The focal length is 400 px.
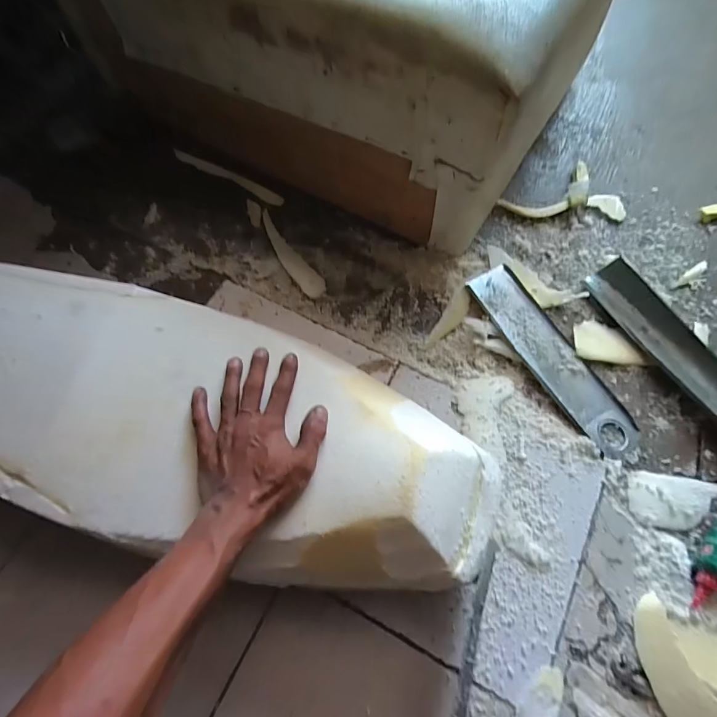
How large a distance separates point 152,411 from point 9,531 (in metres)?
0.242

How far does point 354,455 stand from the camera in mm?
383

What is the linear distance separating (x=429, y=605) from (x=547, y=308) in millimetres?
427

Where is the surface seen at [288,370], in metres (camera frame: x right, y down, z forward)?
(-0.075, 0.013, 0.433)

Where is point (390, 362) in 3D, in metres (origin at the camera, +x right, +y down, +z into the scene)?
(0.046, 0.006, 0.566)

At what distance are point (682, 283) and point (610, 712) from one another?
0.563 meters

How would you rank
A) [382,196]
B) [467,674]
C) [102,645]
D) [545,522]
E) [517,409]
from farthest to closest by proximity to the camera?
[382,196]
[517,409]
[545,522]
[467,674]
[102,645]

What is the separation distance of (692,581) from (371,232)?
612mm

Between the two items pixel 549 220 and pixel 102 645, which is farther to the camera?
pixel 549 220

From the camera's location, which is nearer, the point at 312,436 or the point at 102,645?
the point at 102,645

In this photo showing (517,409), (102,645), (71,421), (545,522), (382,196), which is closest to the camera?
(102,645)

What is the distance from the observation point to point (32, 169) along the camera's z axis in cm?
65.8

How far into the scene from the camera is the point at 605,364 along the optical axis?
56.6 cm

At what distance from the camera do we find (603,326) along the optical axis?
580 mm

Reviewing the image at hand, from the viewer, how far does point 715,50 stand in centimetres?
78.7

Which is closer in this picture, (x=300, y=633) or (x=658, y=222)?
(x=300, y=633)

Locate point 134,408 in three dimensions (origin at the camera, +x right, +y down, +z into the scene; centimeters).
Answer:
(-23.6, 5.2, 42.3)

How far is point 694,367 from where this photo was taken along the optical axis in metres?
0.554

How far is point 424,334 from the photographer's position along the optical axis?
1.937ft

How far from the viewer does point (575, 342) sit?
56.6 centimetres

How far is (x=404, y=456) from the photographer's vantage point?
37.1cm

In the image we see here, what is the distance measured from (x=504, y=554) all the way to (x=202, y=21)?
0.752 meters

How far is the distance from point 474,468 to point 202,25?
0.629 metres
